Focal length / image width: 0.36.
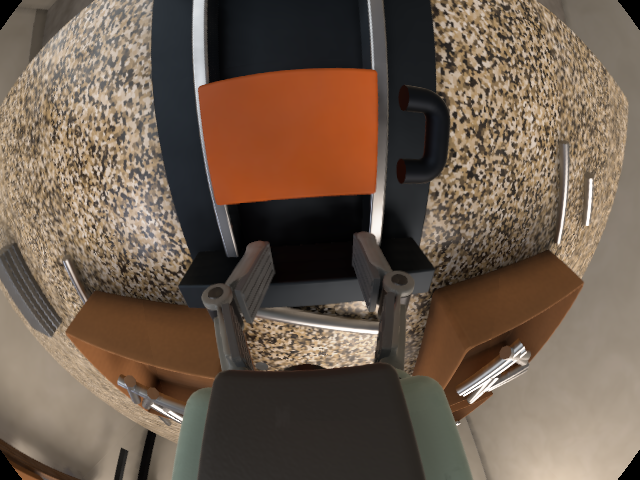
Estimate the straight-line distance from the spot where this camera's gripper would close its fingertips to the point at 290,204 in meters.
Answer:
0.049

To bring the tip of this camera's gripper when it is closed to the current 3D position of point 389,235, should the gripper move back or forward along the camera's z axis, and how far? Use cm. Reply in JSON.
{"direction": "forward", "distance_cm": 4.4}

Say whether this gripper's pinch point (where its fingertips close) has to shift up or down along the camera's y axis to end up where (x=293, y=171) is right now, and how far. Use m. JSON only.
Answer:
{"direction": "up", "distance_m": 0.045}

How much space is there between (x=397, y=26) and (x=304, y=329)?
1.014 ft

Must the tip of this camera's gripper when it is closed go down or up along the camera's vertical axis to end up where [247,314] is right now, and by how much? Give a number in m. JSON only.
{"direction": "down", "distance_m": 0.023}

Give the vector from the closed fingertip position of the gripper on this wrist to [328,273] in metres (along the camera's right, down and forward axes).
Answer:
(0.012, 0.007, 0.010)

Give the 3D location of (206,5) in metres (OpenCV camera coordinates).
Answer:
(-0.064, -0.133, 0.070)

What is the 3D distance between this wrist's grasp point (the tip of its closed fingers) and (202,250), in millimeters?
100

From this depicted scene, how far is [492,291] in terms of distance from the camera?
0.215 meters

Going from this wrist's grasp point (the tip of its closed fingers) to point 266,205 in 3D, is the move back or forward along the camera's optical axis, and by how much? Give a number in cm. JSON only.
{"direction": "forward", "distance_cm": 2.5}

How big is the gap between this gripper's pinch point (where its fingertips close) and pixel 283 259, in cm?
3.2

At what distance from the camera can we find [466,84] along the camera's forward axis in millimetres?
136

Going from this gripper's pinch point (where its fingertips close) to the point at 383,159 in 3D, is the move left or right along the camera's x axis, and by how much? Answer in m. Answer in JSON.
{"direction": "right", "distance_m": 0.044}

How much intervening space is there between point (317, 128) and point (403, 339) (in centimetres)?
9.4

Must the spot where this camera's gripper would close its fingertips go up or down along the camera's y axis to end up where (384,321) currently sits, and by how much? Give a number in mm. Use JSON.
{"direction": "down", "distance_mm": 17}

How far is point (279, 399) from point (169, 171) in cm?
17.0

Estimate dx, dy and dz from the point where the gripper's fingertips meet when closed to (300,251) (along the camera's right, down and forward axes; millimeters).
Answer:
(-8, -5, 34)

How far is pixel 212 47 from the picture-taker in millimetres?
91

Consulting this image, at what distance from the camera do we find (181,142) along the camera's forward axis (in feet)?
0.428

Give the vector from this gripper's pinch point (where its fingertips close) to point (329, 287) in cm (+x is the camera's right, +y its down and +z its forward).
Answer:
(1.3, 1.6, 0.8)
